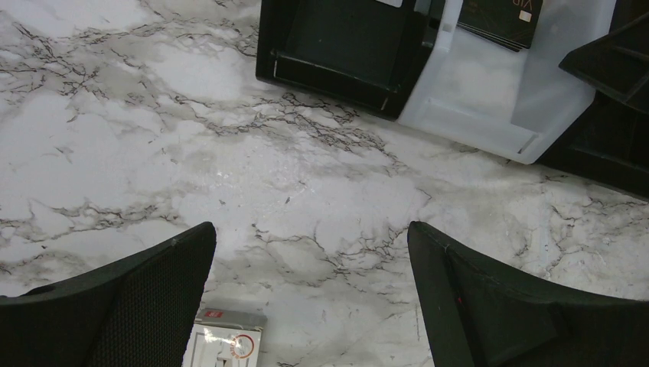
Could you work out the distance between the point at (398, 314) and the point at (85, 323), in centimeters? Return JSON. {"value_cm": 26.3}
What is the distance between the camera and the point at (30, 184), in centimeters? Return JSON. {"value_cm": 27.1}
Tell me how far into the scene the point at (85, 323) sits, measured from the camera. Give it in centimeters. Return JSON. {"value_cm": 6.8}
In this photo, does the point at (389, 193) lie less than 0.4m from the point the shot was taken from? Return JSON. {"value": true}
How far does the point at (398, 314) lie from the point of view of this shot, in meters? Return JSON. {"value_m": 0.291}
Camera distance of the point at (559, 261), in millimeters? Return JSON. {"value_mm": 306}
